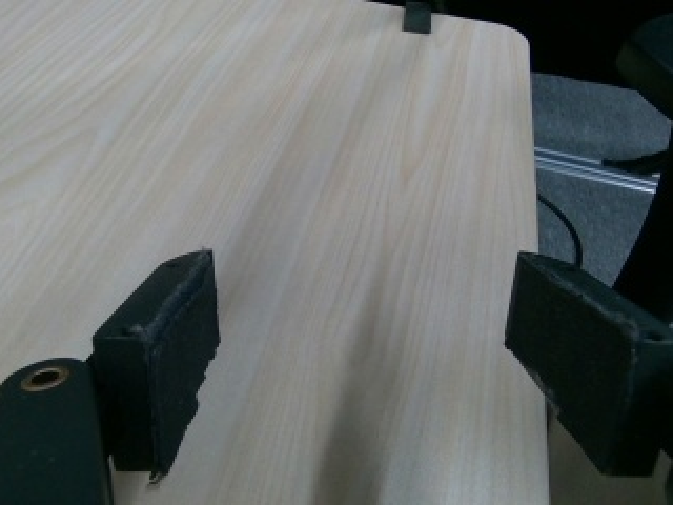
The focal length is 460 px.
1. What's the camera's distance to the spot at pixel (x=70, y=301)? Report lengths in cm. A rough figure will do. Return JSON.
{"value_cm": 18}
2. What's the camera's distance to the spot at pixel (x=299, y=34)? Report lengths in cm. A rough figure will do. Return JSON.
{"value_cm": 32}
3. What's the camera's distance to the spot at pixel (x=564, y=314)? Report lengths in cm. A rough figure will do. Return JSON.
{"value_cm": 9}
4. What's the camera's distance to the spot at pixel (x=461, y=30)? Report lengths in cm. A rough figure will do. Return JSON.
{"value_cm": 34}
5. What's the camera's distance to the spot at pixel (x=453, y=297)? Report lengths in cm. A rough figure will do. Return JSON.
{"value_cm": 19}
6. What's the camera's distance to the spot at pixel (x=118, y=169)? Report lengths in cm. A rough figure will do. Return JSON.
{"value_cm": 22}
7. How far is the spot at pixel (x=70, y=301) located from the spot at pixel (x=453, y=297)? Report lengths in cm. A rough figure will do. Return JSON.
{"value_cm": 16}
